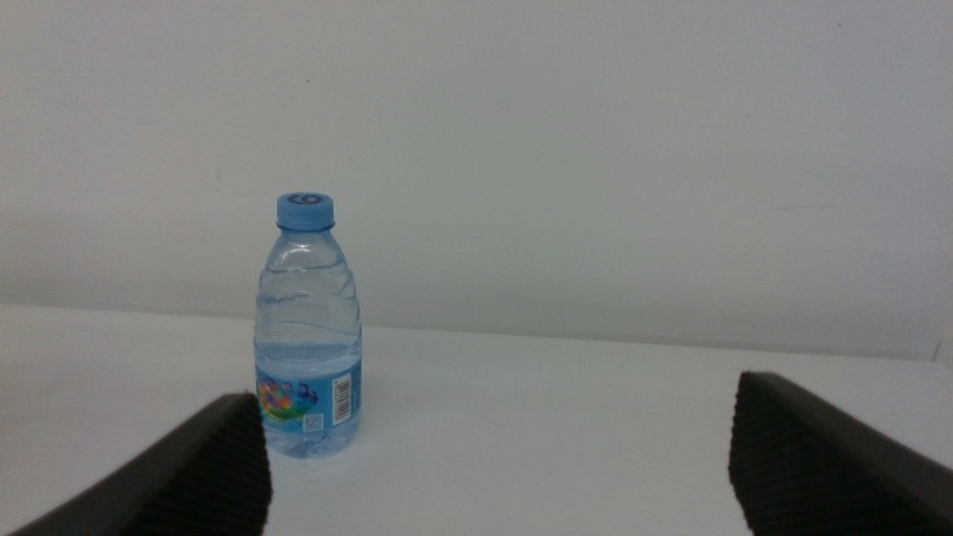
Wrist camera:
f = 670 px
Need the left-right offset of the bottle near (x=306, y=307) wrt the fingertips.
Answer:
Relative to the jaws, the side-to-side position of the bottle near (x=306, y=307) is 0.111 m left.
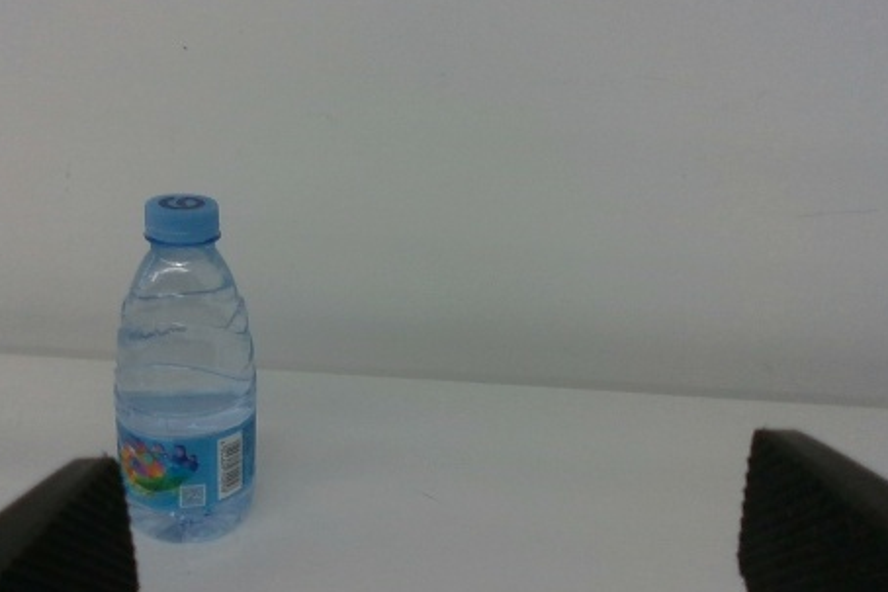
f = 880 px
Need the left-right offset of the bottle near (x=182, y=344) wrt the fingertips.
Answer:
Relative to the jaws, the side-to-side position of the bottle near (x=182, y=344) is 0.111 m left.
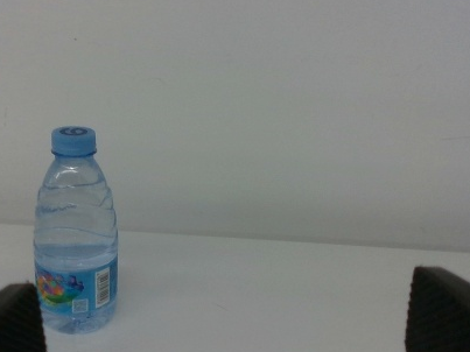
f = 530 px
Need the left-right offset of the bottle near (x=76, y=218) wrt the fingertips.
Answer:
Relative to the jaws, the side-to-side position of the bottle near (x=76, y=218) is 0.109 m left.
